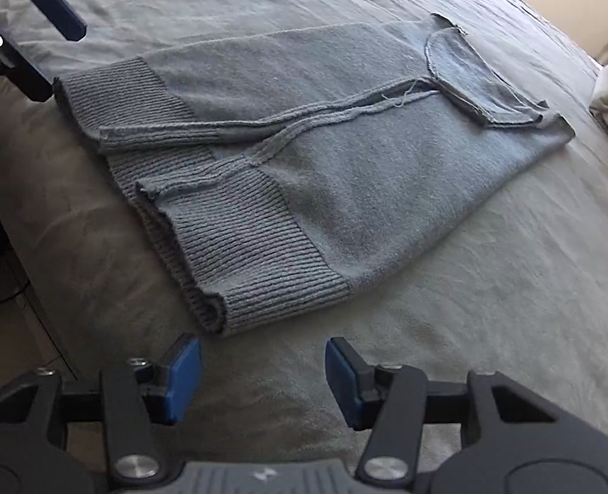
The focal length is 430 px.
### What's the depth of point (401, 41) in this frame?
Close to 42.8 centimetres.

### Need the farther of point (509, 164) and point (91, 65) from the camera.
Point (509, 164) is further away.

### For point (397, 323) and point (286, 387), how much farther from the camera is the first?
Roughly 4.1 centimetres.

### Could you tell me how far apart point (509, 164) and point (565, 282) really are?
About 11.7 centimetres, straight-line.

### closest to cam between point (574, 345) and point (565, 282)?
Point (574, 345) is closer.

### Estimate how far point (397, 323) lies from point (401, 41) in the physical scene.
I get 34.6 centimetres.

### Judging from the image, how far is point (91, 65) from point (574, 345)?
My estimate is 40.6 centimetres.

